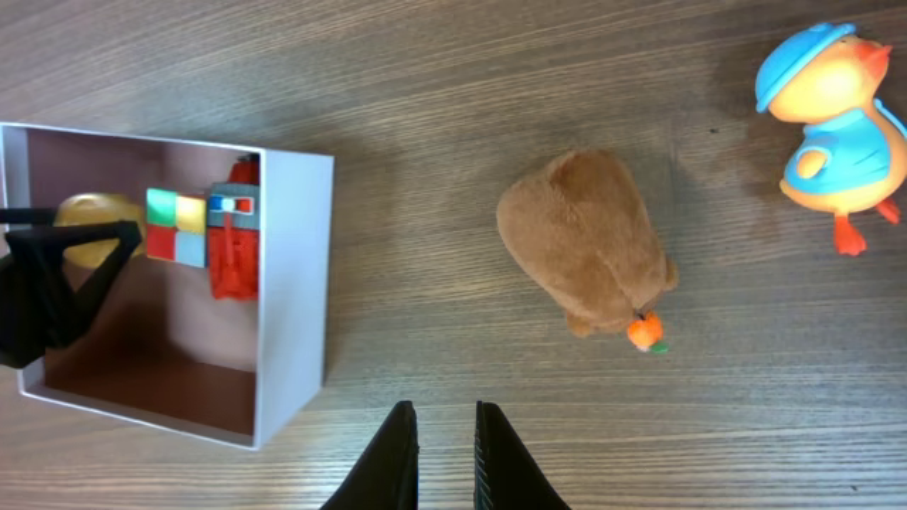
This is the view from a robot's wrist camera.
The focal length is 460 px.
To fix the centring error on the duck toy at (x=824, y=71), should the camera be rotated left or right?
A. right B. left
Answer: A. right
Is the plush's center x pixel coordinate less than the duck toy's?
A. no B. yes
Answer: B. yes
